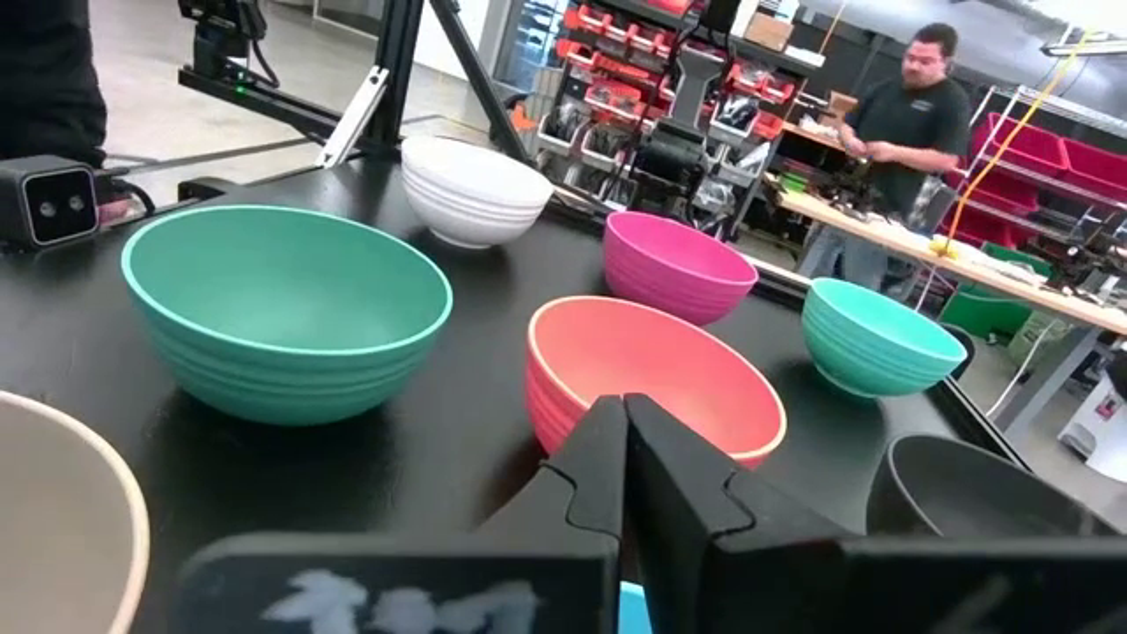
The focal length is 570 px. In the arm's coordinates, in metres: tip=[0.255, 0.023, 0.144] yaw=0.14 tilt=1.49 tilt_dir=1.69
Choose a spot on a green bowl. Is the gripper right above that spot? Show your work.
Green bowl: at (294, 305)
Where the gripper would land: below the image
Gap right in the image ≈ -0.144 m
Gap up in the image ≈ 0.220 m
Image right, in the arm's axes = (cos(yaw), sin(yaw)) = (cos(0.14), sin(0.14)) = (0.990, 0.140)
Image up, in the arm's axes = (-sin(yaw), cos(yaw)) = (-0.140, 0.990)
Move = gap right × image right + gap up × image up = -0.144 × (0.990, 0.140) + 0.220 × (-0.140, 0.990) = (-0.173, 0.198) m
New position = tip + move = (0.255, 0.023) + (-0.173, 0.198) = (0.082, 0.221) m
Distance to move = √((-0.173)² + 0.198²) = 0.263 m
Lined up (within 0.02 m)? 0.263 ≥ 0.02, so no
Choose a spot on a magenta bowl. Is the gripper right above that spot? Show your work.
Magenta bowl: at (678, 272)
Where the gripper would land: below the image
Gap right in the image ≈ 0.106 m
Gap up in the image ≈ 0.347 m
Image right, in the arm's axes = (cos(yaw), sin(yaw)) = (cos(0.14), sin(0.14)) = (0.990, 0.140)
Image up, in the arm's axes = (-sin(yaw), cos(yaw)) = (-0.140, 0.990)
Move = gap right × image right + gap up × image up = 0.106 × (0.990, 0.140) + 0.347 × (-0.140, 0.990) = (0.056, 0.358) m
New position = tip + move = (0.255, 0.023) + (0.056, 0.358) = (0.311, 0.381) m
Distance to move = √(0.056² + 0.358²) = 0.362 m
Lined up (within 0.02 m)? 0.362 ≥ 0.02, so no
